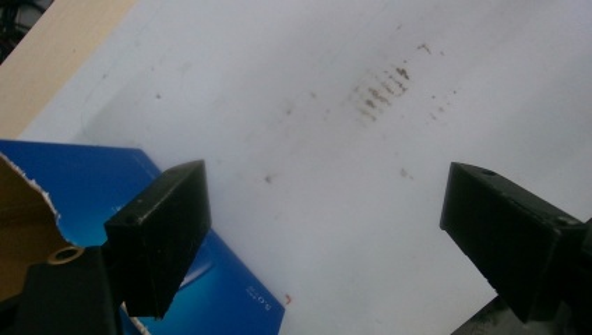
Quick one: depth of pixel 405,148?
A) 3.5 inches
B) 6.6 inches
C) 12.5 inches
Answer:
C) 12.5 inches
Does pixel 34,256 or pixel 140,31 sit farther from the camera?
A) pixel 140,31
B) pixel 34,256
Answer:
A) pixel 140,31
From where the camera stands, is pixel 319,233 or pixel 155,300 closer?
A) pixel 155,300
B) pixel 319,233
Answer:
A) pixel 155,300
